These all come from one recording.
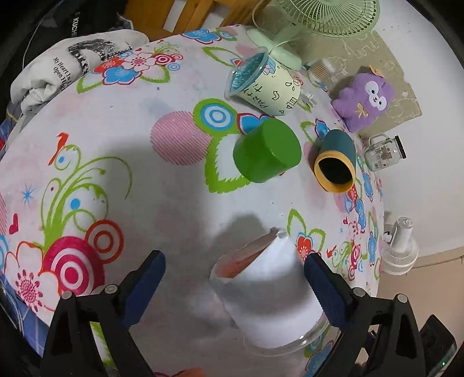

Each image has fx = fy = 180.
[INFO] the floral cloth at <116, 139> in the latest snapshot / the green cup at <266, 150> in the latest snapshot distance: 12.7 cm
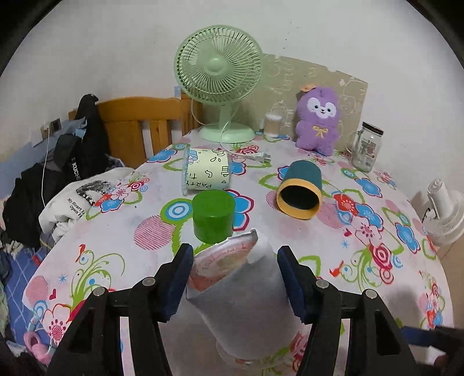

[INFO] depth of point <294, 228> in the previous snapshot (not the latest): 19.5 cm
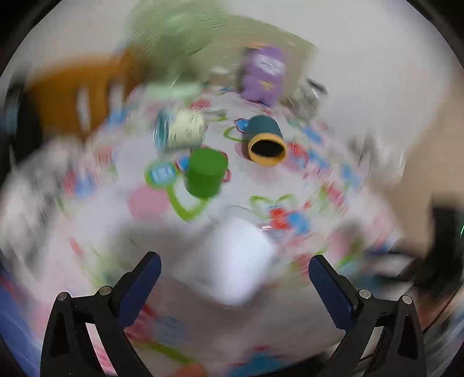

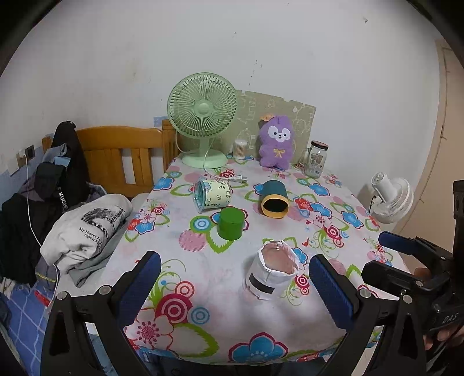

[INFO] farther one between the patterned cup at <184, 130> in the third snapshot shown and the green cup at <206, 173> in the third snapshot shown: the patterned cup
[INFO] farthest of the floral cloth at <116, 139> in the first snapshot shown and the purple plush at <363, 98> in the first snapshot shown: the purple plush
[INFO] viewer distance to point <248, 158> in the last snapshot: 75.3 cm
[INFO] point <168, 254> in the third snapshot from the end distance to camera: 19.4 cm
